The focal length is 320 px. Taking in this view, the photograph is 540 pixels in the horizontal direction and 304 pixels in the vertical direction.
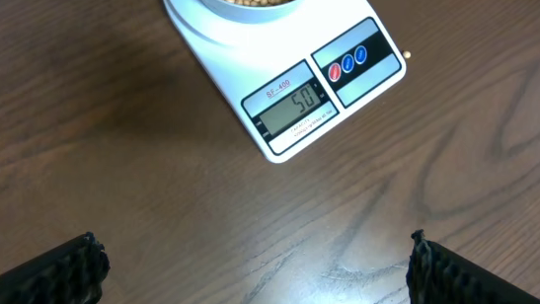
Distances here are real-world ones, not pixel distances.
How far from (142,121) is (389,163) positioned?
0.221 meters

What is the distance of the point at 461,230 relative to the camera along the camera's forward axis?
29.5cm

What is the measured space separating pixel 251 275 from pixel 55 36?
0.266m

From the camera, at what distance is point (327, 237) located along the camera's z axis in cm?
28.0

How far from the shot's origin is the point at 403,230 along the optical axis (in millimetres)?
288

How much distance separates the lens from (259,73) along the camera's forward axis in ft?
0.864

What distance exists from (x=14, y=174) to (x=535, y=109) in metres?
0.476

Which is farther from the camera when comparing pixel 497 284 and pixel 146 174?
pixel 146 174

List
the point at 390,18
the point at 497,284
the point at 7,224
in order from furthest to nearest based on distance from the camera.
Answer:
1. the point at 390,18
2. the point at 7,224
3. the point at 497,284

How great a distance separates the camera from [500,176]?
305 mm

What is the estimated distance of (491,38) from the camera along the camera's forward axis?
318 millimetres

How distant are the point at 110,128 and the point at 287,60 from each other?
161 mm

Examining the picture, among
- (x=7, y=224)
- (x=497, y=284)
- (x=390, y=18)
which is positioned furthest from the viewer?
(x=390, y=18)

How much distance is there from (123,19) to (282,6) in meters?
0.159

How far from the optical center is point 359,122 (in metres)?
0.293

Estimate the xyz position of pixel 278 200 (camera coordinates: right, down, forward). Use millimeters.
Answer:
(7, 42, 278)

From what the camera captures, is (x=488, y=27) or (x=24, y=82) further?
(x=488, y=27)

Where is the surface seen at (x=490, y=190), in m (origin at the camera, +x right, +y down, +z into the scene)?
(0.204, 0.036, 0.302)

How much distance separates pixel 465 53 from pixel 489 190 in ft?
0.433

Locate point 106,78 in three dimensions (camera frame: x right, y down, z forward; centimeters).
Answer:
(-14.2, -6.4, 27.1)

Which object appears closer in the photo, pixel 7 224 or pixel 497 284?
pixel 497 284

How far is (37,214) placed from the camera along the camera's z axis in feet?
0.831

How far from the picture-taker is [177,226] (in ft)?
0.872
